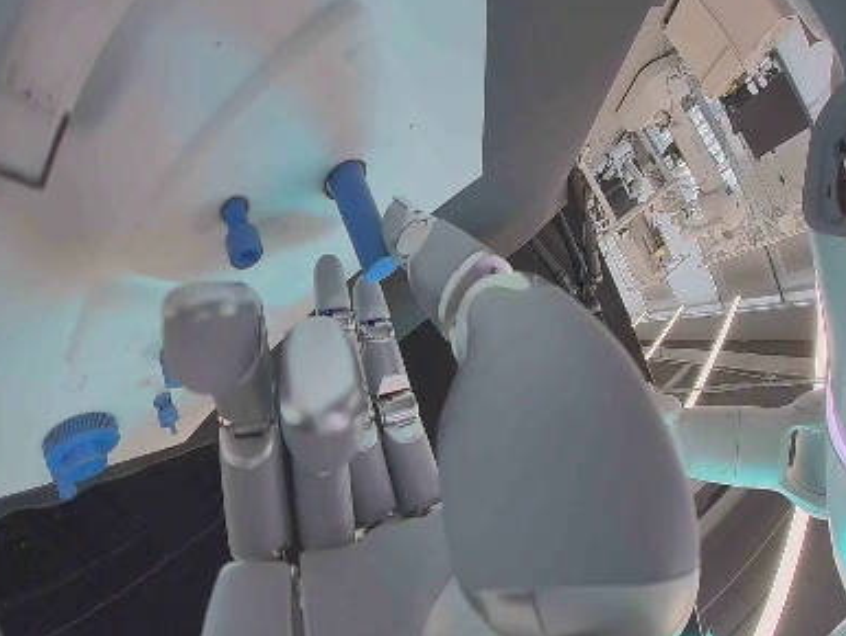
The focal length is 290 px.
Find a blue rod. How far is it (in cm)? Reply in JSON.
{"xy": [358, 222], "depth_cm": 11.4}
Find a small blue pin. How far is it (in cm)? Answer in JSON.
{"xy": [235, 233], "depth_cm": 8.7}
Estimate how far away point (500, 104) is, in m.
0.16
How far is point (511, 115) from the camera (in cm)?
17.7
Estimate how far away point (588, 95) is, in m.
0.21
